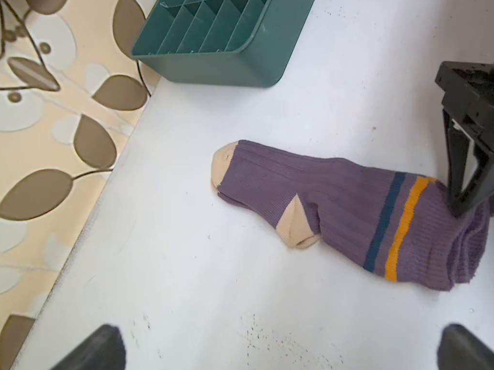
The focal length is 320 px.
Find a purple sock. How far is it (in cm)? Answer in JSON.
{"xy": [380, 216], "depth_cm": 29.0}
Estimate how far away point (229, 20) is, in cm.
50.0
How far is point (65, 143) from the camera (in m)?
0.572
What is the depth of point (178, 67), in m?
0.516
